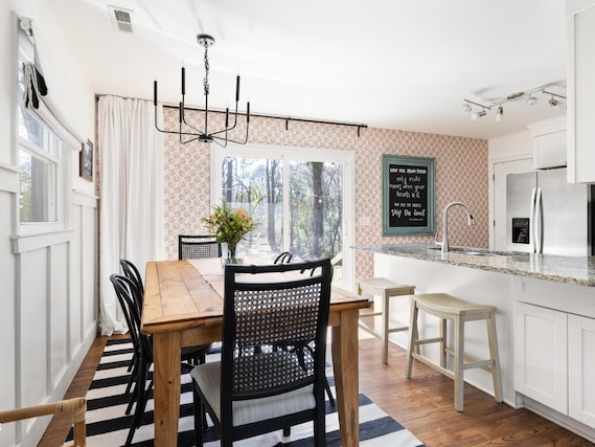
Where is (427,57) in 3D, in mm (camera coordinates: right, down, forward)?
(1012, -1297, 2901)

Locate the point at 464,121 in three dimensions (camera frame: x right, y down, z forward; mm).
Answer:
(2158, -1308, 4789)

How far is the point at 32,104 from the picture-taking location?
5.95 feet

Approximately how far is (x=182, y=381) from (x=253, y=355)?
1512 millimetres

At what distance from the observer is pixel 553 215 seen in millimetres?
4267

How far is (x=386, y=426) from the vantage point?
2.05 metres

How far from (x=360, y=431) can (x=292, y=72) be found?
275cm

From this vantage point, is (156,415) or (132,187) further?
(132,187)

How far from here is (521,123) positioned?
15.7 ft

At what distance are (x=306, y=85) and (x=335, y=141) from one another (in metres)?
1.50

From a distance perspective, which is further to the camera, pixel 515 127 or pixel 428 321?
pixel 515 127

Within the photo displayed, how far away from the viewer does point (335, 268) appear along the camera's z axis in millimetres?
4982

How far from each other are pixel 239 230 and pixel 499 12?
6.84ft

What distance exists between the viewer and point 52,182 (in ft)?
8.61

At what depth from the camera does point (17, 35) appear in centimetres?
171

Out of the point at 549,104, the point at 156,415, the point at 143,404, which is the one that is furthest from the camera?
the point at 549,104

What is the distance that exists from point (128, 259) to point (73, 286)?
1041 mm

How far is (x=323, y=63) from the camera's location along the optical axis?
9.94 feet

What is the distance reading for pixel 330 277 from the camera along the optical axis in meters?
1.44

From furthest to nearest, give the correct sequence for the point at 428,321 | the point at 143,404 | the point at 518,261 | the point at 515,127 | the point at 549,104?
the point at 515,127 → the point at 549,104 → the point at 428,321 → the point at 518,261 → the point at 143,404

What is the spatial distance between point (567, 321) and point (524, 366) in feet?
1.36

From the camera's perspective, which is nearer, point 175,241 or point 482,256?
point 482,256

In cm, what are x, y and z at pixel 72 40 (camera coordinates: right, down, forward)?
(-160, -130, 268)
